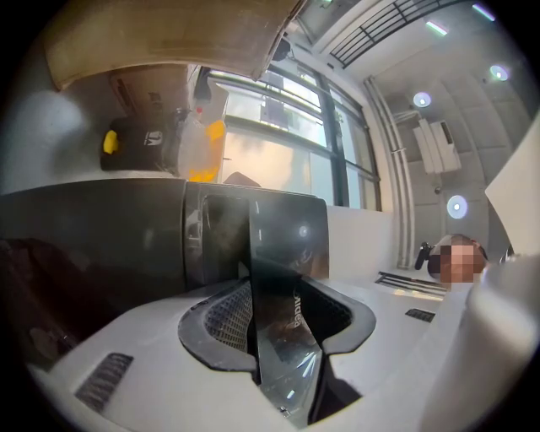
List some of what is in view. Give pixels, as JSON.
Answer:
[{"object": "detergent drawer", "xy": [287, 270]}]

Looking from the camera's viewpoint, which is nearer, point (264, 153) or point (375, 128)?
point (264, 153)

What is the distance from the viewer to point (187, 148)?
0.525 metres

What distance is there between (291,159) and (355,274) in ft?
6.371

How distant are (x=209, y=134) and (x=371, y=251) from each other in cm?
268.0

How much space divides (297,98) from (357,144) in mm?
1869

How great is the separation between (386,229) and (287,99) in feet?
10.314

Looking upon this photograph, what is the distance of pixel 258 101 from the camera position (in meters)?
1.463

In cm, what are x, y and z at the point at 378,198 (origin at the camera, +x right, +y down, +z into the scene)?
(280.9, -36.2, 285.7)

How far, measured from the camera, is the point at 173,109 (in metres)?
0.467

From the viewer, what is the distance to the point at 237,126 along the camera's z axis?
4.266 ft

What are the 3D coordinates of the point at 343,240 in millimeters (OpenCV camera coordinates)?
(912, 361, 1517)

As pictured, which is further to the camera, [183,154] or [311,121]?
[311,121]

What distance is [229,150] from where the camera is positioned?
129.1cm

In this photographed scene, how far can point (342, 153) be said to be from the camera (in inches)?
80.08

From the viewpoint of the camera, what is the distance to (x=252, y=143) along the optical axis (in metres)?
1.413

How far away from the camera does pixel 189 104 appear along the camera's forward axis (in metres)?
0.518

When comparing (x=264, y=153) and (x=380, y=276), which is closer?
(x=264, y=153)
